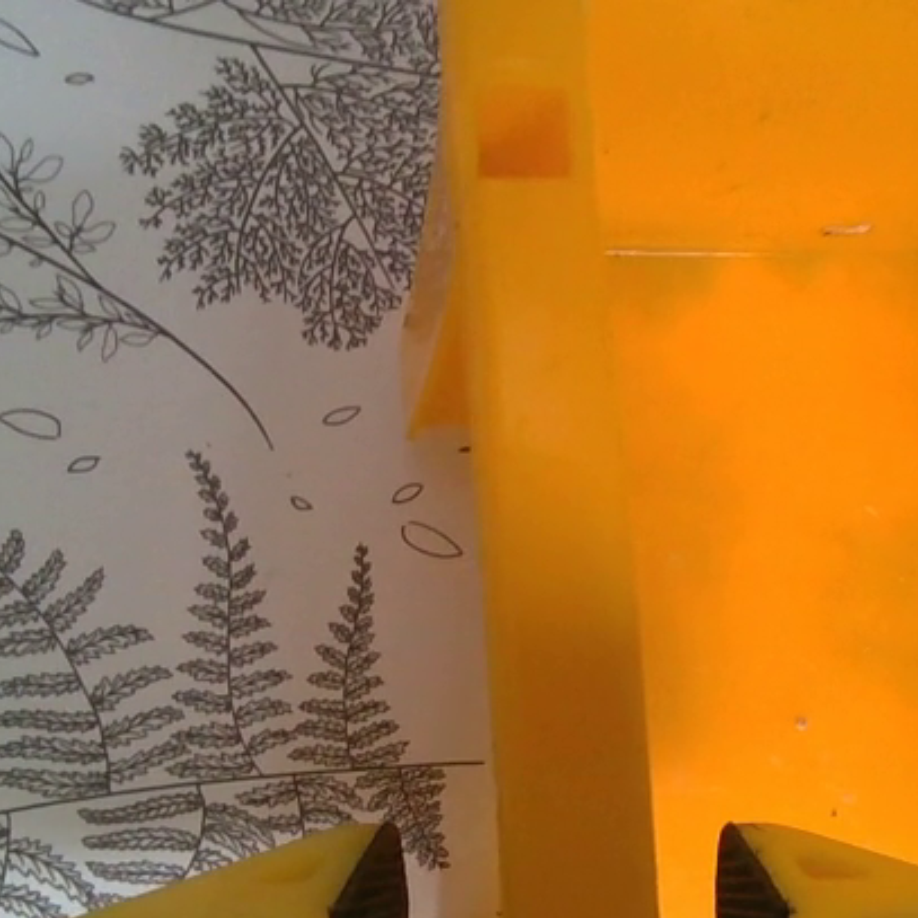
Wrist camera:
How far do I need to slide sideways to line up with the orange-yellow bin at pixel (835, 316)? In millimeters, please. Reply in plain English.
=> Approximately 49 millimeters right.
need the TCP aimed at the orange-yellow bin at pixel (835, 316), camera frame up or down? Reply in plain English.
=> Shift up.
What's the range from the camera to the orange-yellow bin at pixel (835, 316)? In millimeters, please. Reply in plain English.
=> It's 153 millimeters away.
